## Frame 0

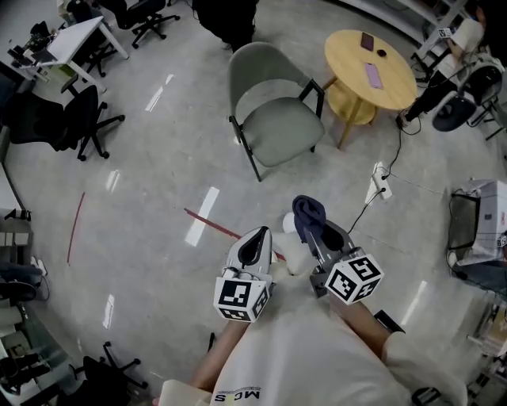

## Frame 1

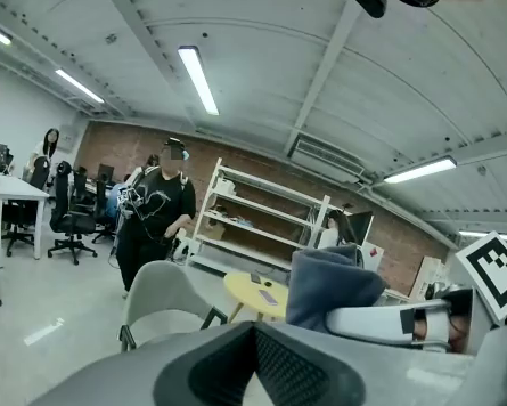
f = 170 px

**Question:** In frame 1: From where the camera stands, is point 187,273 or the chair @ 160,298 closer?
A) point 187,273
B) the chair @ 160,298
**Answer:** B) the chair @ 160,298

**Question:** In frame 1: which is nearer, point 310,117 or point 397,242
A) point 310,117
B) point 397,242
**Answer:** A) point 310,117

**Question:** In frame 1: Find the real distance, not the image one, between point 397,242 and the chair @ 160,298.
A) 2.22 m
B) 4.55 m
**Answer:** B) 4.55 m

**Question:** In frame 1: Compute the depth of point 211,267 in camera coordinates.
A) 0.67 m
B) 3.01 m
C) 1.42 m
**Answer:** B) 3.01 m

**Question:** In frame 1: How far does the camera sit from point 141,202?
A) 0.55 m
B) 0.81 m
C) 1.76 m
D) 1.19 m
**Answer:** D) 1.19 m

